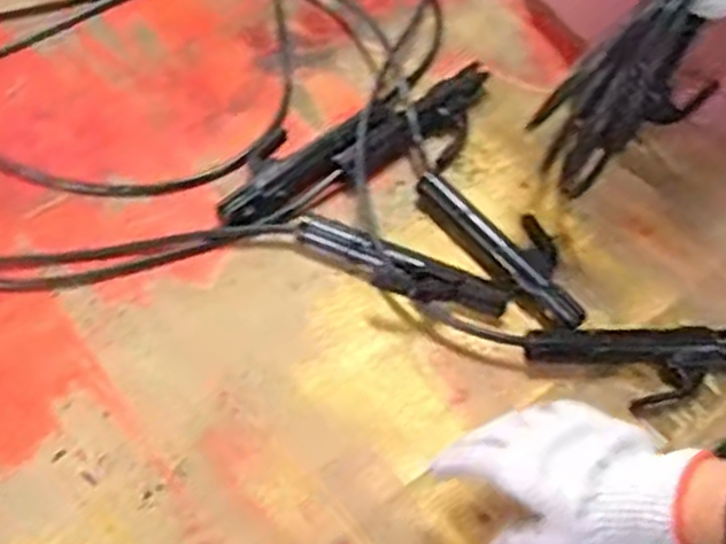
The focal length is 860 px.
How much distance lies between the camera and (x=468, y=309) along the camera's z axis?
737mm

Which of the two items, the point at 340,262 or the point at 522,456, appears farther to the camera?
the point at 340,262

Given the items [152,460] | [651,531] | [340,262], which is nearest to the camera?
[651,531]

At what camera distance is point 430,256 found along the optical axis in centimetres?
78.3

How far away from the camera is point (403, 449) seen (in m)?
0.691

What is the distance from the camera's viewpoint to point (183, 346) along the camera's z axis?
0.733 metres

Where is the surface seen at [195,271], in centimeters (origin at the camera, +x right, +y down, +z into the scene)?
(-15.0, 0.0, 76.7)

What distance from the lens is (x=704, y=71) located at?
839mm

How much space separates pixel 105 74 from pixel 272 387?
0.399m

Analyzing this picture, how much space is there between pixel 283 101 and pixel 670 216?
394 mm

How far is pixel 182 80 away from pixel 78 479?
0.427 meters

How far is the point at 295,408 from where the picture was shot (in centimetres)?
70.6

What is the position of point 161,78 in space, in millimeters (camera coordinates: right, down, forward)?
(-209, -199, 893)

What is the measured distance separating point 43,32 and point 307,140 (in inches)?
12.44

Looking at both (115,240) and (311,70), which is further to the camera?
(311,70)

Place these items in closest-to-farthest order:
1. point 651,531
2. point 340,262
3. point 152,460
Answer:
point 651,531, point 152,460, point 340,262

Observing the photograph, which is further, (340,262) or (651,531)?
(340,262)

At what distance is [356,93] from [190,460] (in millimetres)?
411

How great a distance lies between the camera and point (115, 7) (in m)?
0.935

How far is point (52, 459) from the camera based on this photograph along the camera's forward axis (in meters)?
0.675

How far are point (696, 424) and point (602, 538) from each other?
0.231 m

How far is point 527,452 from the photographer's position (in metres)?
0.557

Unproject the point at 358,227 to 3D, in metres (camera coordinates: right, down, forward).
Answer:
(-0.004, -0.040, 0.788)
